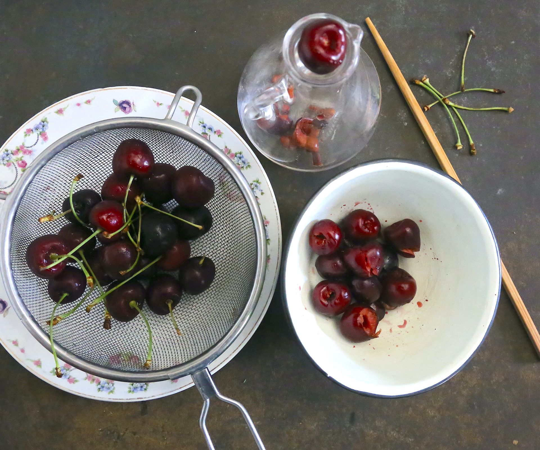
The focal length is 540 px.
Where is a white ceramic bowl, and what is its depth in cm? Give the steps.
Position in the image: (433, 268)
Edges: (385, 395), (419, 165)
Size in pixels = √((419 − 385)² + (395 − 165)²) = 232 px
Actual size ≈ 14.1 cm
Distance = focal length × actual size ÷ size in pixels = 540 × 14.1 ÷ 232 = 32.8 cm
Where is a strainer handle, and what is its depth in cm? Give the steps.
Position in the image: (214, 392)
Edges: (192, 375), (259, 449)
Size in pixels = √((259 − 192)² + (449 − 375)²) = 100 px
Actual size ≈ 5.7 cm
Distance = focal length × actual size ÷ size in pixels = 540 × 5.7 ÷ 100 = 30.8 cm
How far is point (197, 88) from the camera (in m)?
0.364
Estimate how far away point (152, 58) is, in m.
0.375
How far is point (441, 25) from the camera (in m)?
0.383
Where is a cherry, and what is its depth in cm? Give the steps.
Position in the image: (323, 46)
Edges: (314, 72), (332, 20)
Size in pixels = √((332 − 314)² + (72 − 20)²) = 55 px
Actual size ≈ 2.8 cm
Distance = focal length × actual size ÷ size in pixels = 540 × 2.8 ÷ 55 = 27.5 cm
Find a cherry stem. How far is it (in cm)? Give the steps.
Position in the image: (51, 337)
Edges: (56, 375), (63, 293)
Size in pixels = √((63 − 56)² + (375 − 293)²) = 82 px
Actual size ≈ 4.6 cm
Distance = focal length × actual size ÷ size in pixels = 540 × 4.6 ÷ 82 = 30.3 cm
